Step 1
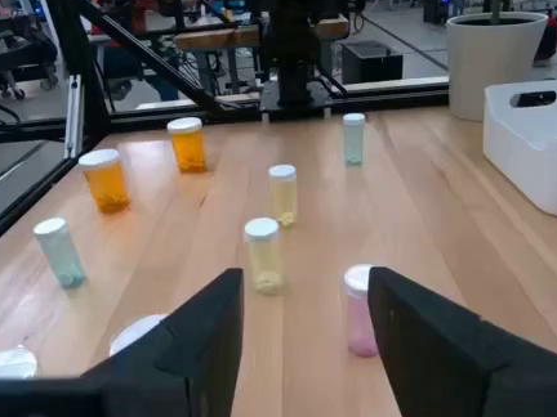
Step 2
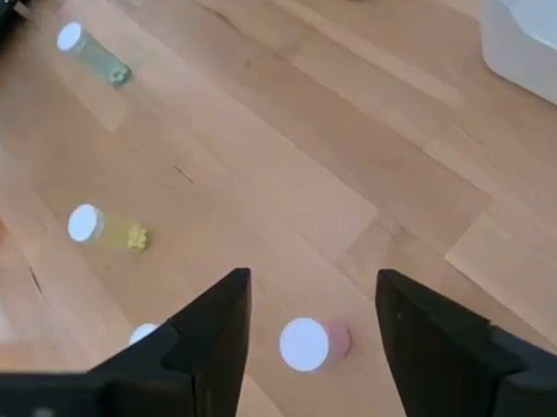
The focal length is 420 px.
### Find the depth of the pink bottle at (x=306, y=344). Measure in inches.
8.2 inches

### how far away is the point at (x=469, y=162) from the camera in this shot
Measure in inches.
10.3 inches

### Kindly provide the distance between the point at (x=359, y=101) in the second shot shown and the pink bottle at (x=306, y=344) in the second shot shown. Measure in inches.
7.0 inches

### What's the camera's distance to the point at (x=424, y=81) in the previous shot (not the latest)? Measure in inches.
31.0 inches

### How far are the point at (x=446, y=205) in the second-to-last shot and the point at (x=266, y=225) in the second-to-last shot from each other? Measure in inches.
8.7 inches

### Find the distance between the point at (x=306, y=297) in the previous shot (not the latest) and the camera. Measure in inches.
13.2 inches

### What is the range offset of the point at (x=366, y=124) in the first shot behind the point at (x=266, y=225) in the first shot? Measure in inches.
14.0 inches

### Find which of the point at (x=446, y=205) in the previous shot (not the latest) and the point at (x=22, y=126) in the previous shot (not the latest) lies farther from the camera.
the point at (x=22, y=126) in the previous shot (not the latest)

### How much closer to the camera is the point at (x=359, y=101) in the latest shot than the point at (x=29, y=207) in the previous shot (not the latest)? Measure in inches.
9.2 inches

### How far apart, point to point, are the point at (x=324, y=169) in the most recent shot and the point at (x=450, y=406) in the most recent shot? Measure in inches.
9.3 inches

